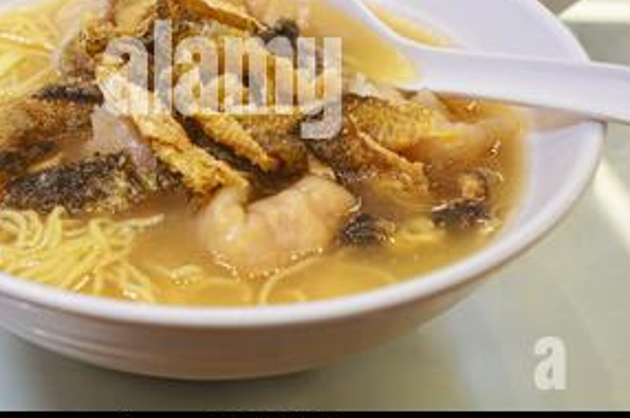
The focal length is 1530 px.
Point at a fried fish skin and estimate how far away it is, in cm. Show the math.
Pixel: (80, 188)
Endpoints: (1, 196), (148, 181)
Apparent span = sqrt((148 - 1)^2 + (196 - 181)^2) = 148 px
Real span: about 3.7 cm
Distance = focal length * real span / apparent span = 1530 * 3.7 / 148 = 38.2 cm
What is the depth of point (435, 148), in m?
0.40
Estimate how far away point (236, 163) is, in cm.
38.6
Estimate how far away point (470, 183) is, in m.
0.39
